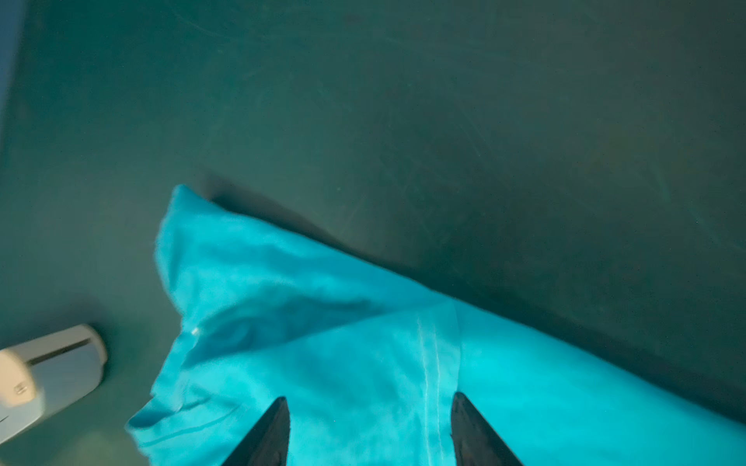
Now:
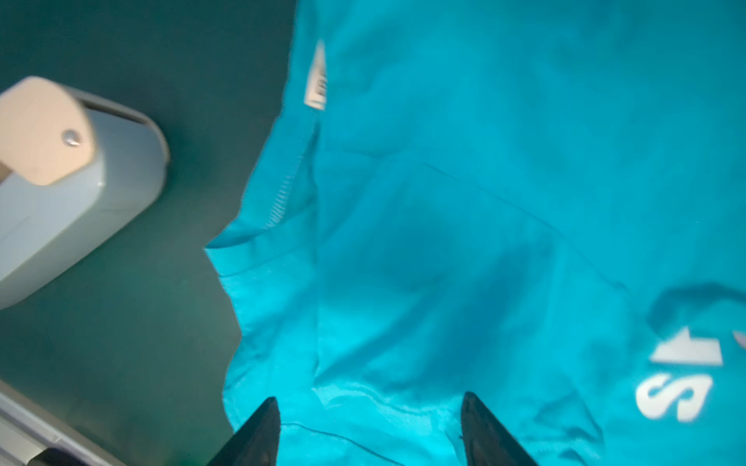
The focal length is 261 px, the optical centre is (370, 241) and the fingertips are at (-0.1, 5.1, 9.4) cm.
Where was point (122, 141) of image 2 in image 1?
[60, 373]
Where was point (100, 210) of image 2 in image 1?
[44, 417]
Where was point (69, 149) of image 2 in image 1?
[18, 395]
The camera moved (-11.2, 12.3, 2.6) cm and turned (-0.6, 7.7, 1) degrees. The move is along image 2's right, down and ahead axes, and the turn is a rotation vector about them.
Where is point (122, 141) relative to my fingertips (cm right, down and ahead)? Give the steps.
Same point in image 1: (60, 373)
Lens distortion: small
Corrected for the turn = (60, 373) rotated by (0.6, -7.7, -1) degrees = (-36, 402)
Parallax in y = 402 - 141 = 261 px
Pixels from centre = 402 - 241 = 161 px
Depth = (focal length × move down - pixels from centre × move ahead) / parallax = (261 × 12.3 - 161 × 2.6) / 261 = (3210.3 - 418.6) / 261 = 2791.7 / 261 = 10.7 cm
Right of the camera ≈ -10.2 cm
Down from the camera ≈ -3.9 cm
Offset = (right, down, depth) - fingertips = (-10.2, -3.9, 10.7) - (-0.1, 5.1, 9.4) = (-10.1, -9.0, 1.3) cm
Between the fingers? no
